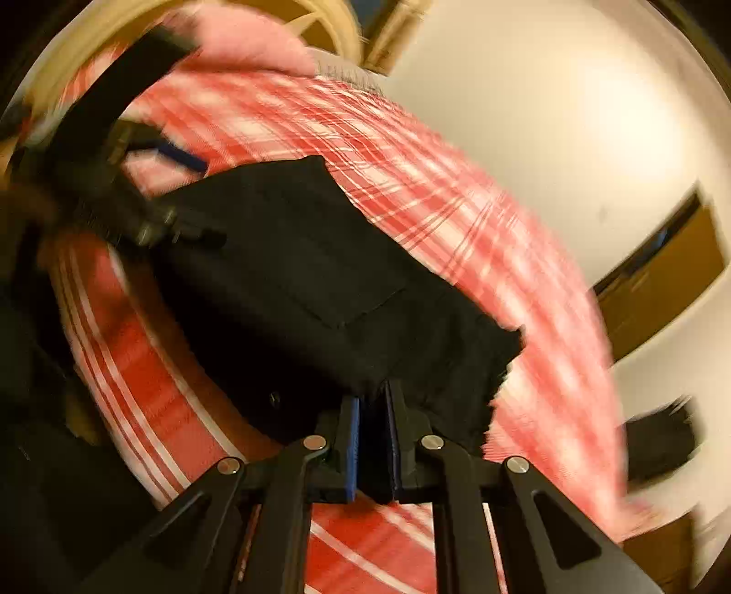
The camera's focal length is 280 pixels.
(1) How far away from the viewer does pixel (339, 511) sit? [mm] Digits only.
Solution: 120
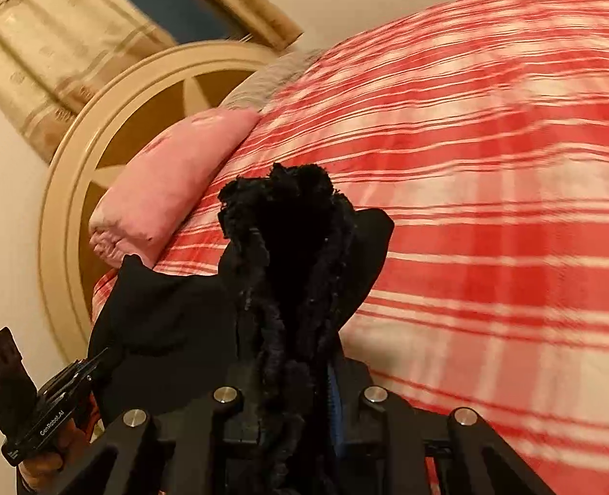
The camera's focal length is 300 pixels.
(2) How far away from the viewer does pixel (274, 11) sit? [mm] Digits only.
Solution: 1364
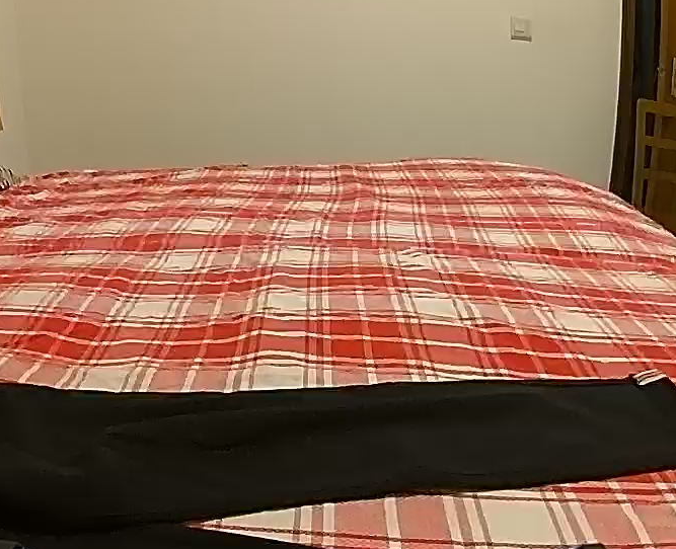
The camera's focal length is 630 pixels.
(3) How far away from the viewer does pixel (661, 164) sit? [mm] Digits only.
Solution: 2303
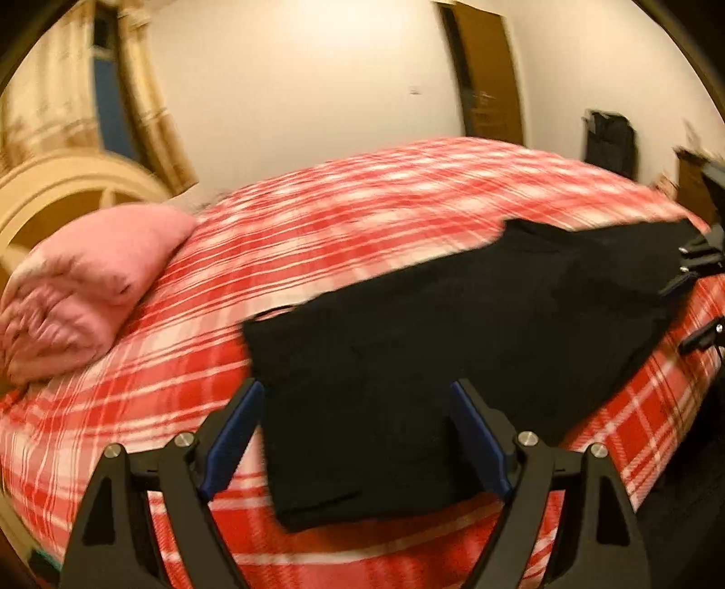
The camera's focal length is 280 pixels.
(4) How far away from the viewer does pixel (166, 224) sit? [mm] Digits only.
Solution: 467
